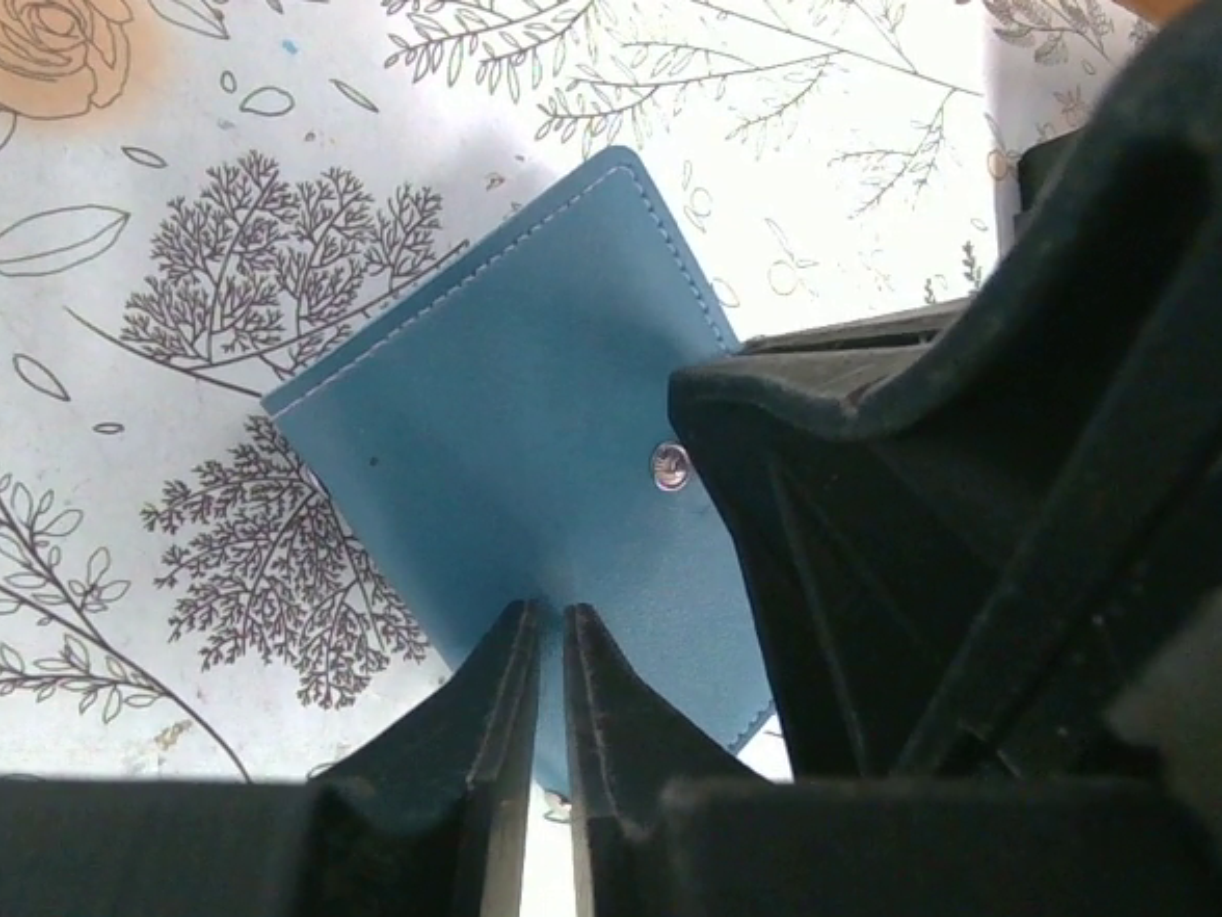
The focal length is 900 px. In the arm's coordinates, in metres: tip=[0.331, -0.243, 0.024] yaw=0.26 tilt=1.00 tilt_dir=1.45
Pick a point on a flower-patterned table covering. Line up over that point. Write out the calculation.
Flower-patterned table covering: pixel (57, 213)
Going straight down, the gripper lands at: (501, 611)
Offset right in the picture: about -0.073 m
Offset up in the picture: about 0.061 m
Picture right, in the arm's axes = (cos(yaw), sin(yaw)) = (cos(0.26), sin(0.26)) = (0.966, 0.257)
Picture up, in the arm's axes = (-sin(yaw), cos(yaw)) = (-0.257, 0.966)
Move = offset right * picture right + offset up * picture up = -0.073 * (0.966, 0.257) + 0.061 * (-0.257, 0.966) = (-0.086, 0.040) m
Target = tip + move = (0.331, -0.243) + (-0.086, 0.040) = (0.245, -0.203) m
Length of the move = sqrt((-0.086)^2 + 0.040^2) = 0.095 m
Lined up before moving (within 0.02 m)? 0.095 >= 0.02, so no
